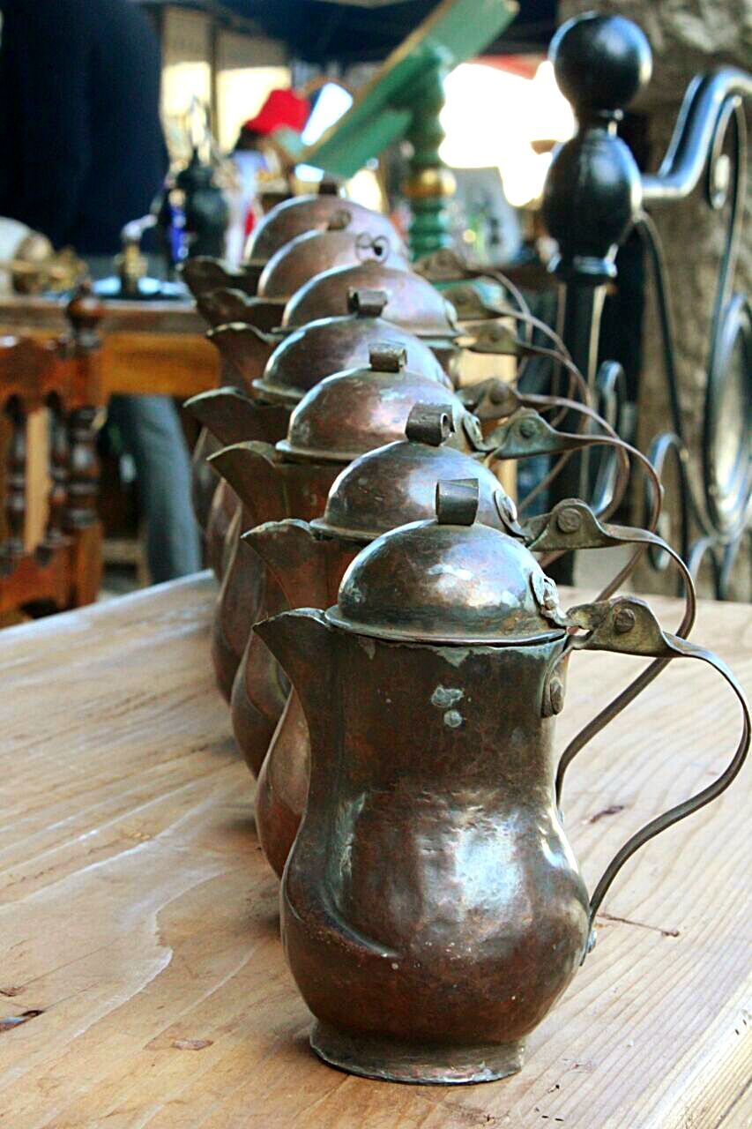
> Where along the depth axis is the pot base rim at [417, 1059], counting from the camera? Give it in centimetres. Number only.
77.4
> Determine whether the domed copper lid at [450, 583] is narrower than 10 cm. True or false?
True
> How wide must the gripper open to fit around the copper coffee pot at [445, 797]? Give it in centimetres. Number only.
12.4
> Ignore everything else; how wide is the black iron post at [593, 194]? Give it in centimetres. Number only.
6.5
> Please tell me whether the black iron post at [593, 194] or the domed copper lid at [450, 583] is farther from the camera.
black iron post
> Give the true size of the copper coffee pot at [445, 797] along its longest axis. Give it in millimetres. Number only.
185
